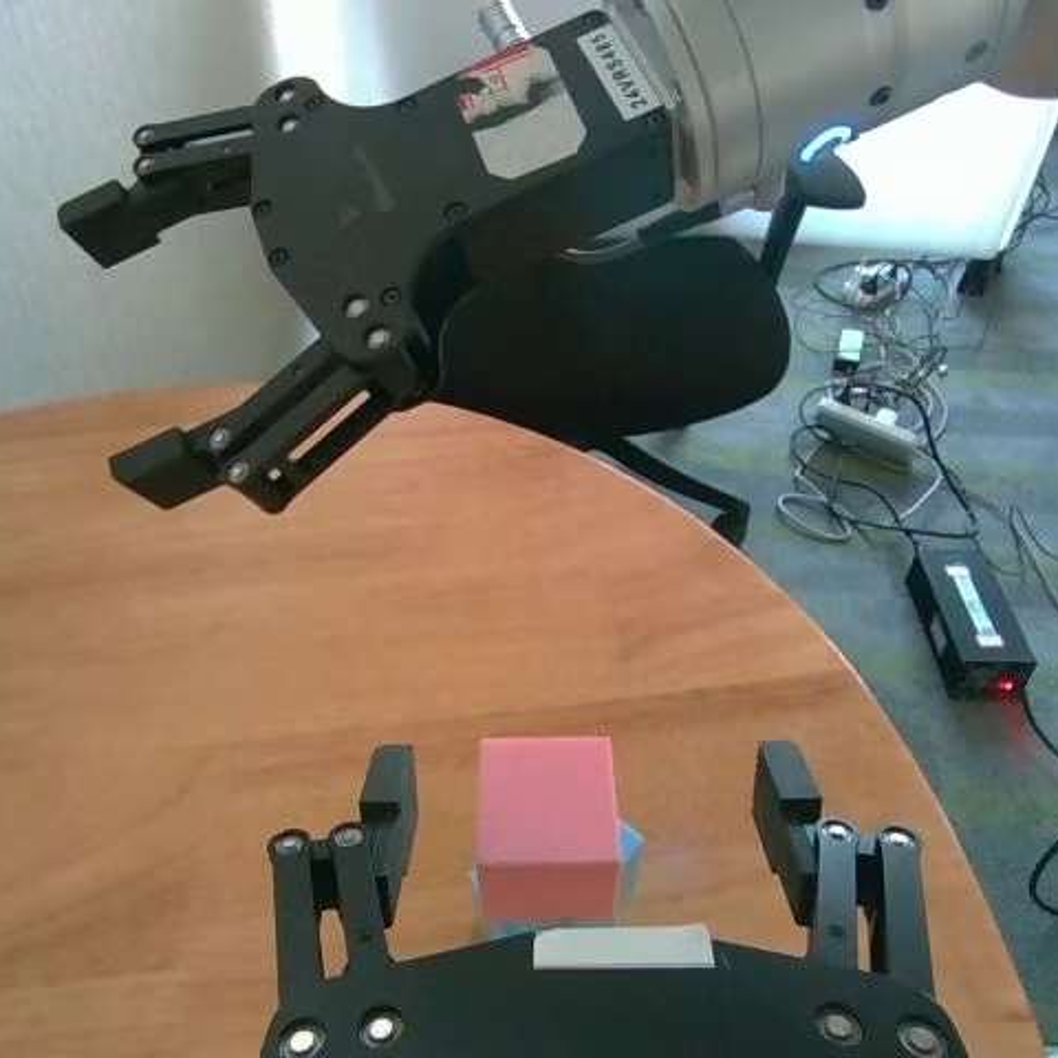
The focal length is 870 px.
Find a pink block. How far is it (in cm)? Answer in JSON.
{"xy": [549, 821], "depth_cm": 18.5}
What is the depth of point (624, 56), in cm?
19.8
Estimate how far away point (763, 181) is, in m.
0.214
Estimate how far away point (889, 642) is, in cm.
127.8
